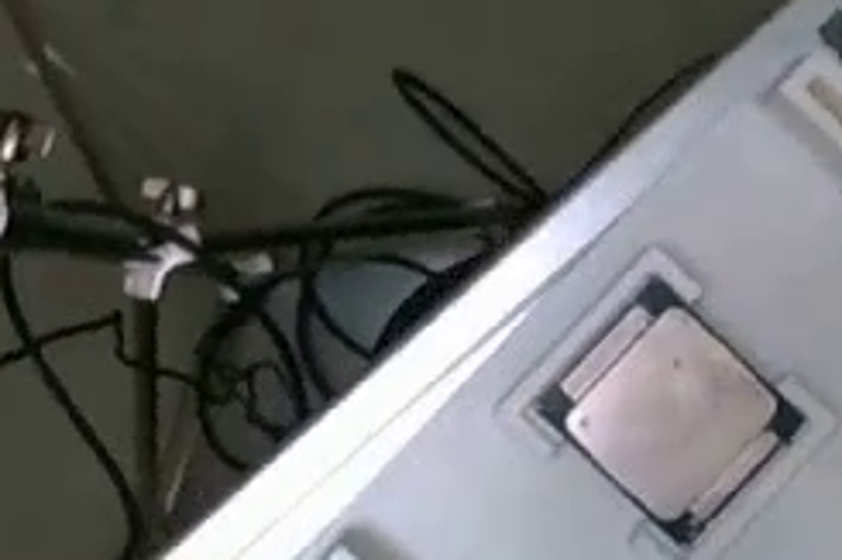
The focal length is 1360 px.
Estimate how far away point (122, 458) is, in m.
1.187
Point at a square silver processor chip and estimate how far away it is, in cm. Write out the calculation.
Position in the image: (668, 410)
Edge pixels: (597, 340), (743, 485)
Size in pixels = sqrt((743 - 597)^2 + (485 - 340)^2) = 206 px
Physical size ≈ 5.0 cm
Distance from the camera = focal length * physical size / size in pixels = 1360 * 5.0 / 206 = 33.0 cm
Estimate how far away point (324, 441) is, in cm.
34.8
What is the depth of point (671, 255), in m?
0.343
